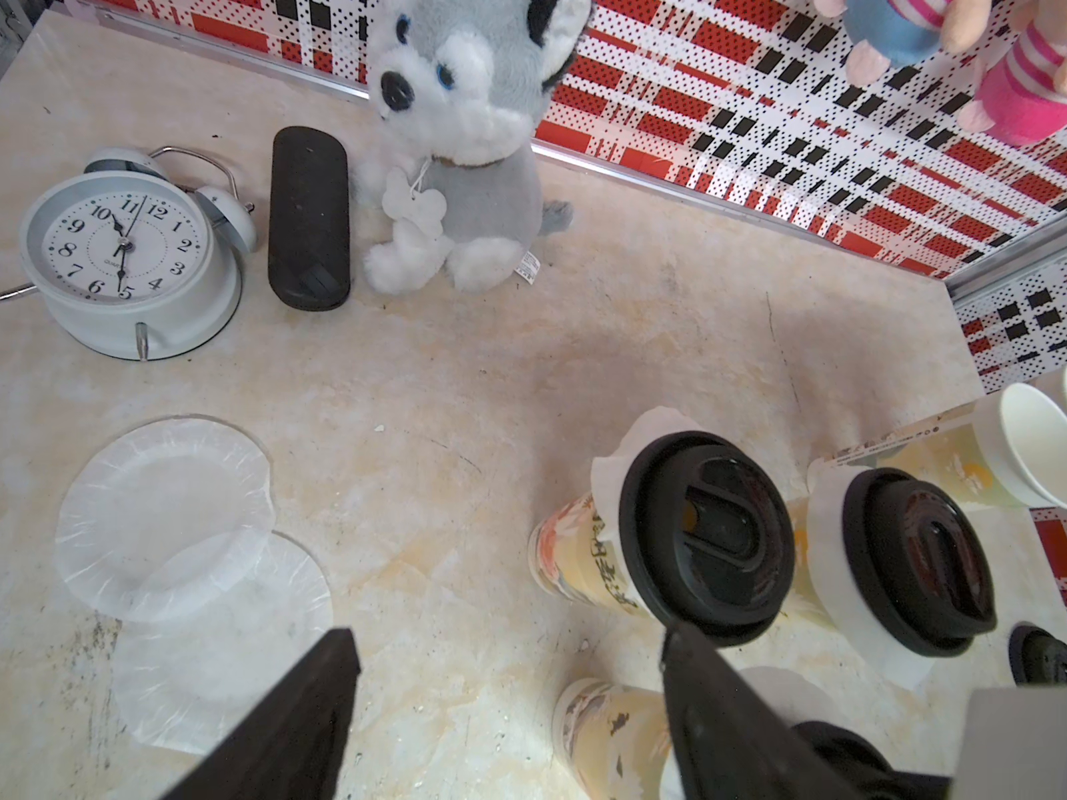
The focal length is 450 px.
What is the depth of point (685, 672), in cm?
8.2
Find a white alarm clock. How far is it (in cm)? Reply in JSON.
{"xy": [126, 255], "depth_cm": 29.7}
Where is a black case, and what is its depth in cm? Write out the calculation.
Location: (309, 215)
Edges: (309, 127), (309, 311)
Size in the image = 311 - 127 = 184 px
True size ≈ 15.8 cm
Depth = focal length × true size / size in the image = 450 × 15.8 / 184 = 38.6 cm
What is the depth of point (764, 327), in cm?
52.7
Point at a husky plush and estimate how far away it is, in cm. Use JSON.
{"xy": [456, 138], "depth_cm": 27.6}
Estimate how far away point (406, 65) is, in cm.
25.2
